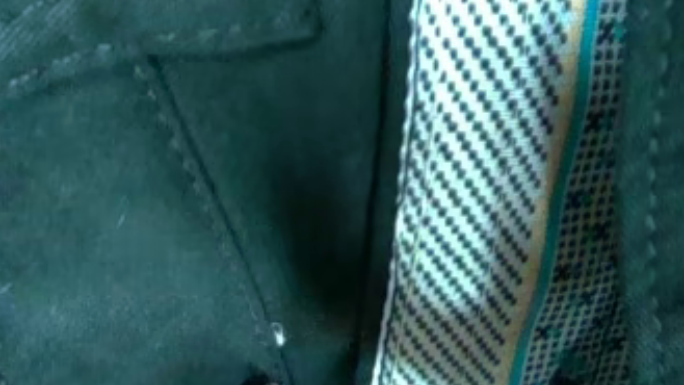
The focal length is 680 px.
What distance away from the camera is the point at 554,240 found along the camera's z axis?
0.312 ft

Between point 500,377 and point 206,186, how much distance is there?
0.052 meters

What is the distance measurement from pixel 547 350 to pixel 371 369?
0.089 ft

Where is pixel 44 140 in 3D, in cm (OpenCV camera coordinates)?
(-3.8, -0.7, 9.2)

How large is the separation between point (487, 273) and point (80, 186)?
57mm

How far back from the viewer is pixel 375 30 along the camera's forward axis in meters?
0.087

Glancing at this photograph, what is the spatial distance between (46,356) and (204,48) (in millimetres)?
51

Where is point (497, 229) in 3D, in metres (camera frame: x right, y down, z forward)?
(0.022, 0.005, 0.094)

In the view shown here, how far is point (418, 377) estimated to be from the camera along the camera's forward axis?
0.102 m

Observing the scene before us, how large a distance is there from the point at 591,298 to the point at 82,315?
74 millimetres

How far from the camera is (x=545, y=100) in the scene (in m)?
0.087

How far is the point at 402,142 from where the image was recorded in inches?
3.54

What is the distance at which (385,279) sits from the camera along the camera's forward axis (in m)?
0.097

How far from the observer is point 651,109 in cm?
8.8

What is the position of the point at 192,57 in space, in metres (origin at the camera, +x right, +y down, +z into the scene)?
(-0.019, -0.017, 0.087)

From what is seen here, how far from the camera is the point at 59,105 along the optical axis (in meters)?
0.089

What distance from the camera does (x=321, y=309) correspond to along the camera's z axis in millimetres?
101

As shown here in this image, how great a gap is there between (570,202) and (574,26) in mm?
25
